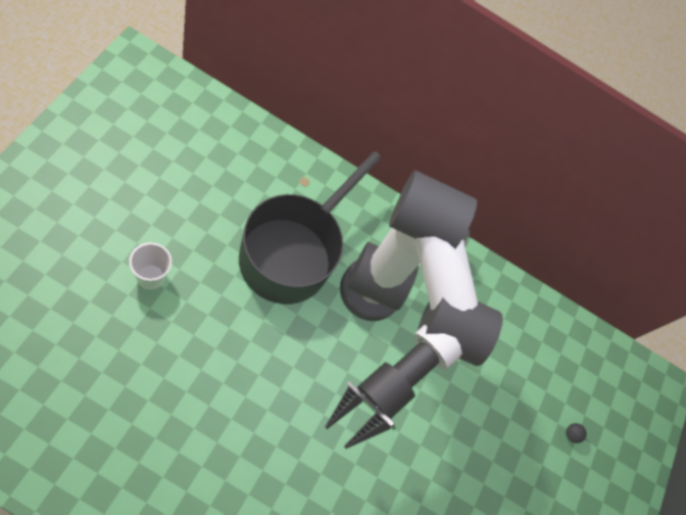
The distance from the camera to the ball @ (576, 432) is 1.45 m.
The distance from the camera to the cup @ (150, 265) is 1.40 m.
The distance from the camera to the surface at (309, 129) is 2.03 m.
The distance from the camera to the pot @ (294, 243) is 1.50 m.
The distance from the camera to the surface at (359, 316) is 1.46 m.
